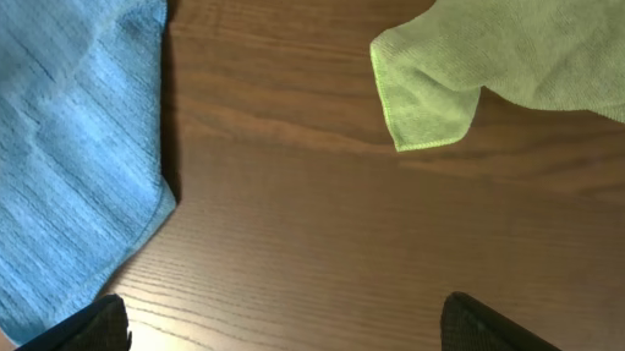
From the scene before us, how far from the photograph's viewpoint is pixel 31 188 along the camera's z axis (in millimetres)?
323

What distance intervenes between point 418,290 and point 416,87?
162mm

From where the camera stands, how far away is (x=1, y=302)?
12.49 inches

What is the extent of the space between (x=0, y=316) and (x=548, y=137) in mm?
478

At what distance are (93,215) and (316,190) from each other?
0.19 meters

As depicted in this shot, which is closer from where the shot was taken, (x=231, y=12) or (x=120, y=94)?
(x=120, y=94)

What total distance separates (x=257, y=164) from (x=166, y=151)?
0.258 ft

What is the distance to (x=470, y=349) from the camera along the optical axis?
85mm

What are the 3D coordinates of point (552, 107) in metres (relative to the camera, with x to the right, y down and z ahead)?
(0.179, -0.051, 0.313)

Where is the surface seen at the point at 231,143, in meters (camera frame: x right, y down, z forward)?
(-0.068, -0.027, 0.329)

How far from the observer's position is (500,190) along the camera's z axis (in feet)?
1.09

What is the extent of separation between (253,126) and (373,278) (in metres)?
0.16

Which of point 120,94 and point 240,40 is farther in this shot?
point 240,40

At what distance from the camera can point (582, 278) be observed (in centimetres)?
33.2

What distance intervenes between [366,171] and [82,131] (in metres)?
0.24

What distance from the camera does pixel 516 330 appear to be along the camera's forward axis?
0.08 m

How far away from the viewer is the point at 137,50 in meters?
0.30

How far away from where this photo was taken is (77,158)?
323 millimetres

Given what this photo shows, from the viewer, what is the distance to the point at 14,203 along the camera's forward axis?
323mm

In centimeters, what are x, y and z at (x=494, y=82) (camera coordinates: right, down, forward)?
(12.9, -6.6, 29.4)
